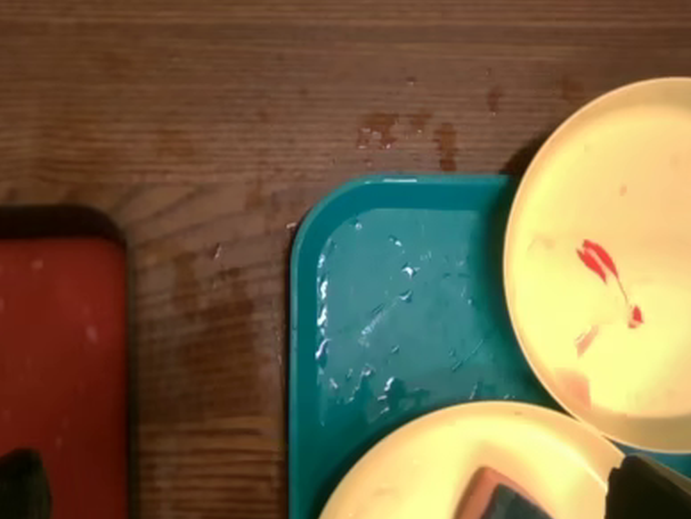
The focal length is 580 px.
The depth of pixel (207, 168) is 303 mm.
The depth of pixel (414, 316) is 301 mm.
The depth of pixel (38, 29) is 303 mm.
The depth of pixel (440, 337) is 301 mm.
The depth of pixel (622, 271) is 306 mm.
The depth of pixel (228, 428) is 285 mm.
